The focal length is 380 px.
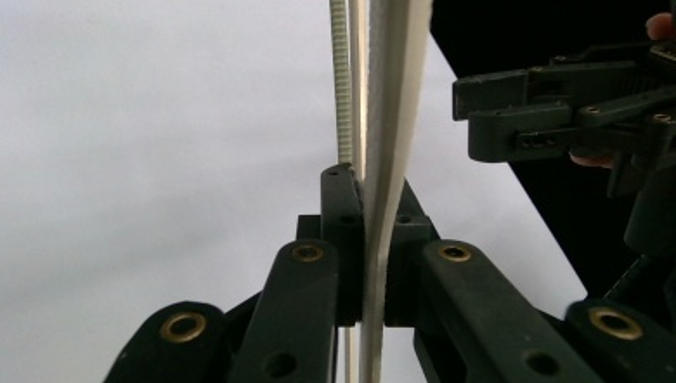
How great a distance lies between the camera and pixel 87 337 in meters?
0.151

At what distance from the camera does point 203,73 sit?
24.7cm

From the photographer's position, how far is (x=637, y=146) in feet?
0.488

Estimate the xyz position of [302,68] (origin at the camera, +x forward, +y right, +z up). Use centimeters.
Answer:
(31.3, -3.0, 10.2)

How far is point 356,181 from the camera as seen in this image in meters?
0.120

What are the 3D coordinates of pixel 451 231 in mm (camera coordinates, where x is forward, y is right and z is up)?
(344, 104, -36)

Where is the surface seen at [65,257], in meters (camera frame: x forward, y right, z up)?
(0.158, -0.117, -0.028)

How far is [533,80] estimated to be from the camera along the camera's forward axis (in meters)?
0.210

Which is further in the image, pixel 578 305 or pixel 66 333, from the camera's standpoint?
pixel 66 333

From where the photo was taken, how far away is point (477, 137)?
0.170 metres

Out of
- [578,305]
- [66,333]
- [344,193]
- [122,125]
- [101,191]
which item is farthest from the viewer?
[122,125]

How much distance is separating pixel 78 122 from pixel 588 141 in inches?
9.31

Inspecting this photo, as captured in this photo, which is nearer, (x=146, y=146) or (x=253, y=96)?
(x=146, y=146)

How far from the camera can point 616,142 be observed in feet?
0.500

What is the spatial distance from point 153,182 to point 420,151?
0.249 m

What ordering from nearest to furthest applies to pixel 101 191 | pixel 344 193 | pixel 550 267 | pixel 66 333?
pixel 344 193
pixel 66 333
pixel 101 191
pixel 550 267

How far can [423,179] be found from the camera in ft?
1.153

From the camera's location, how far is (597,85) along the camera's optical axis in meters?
0.198

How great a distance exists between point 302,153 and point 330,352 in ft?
0.736

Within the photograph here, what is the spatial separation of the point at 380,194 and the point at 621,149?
0.466 feet

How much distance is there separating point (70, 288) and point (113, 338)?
28 millimetres

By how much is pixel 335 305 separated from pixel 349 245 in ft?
0.077

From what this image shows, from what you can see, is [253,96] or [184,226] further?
[253,96]
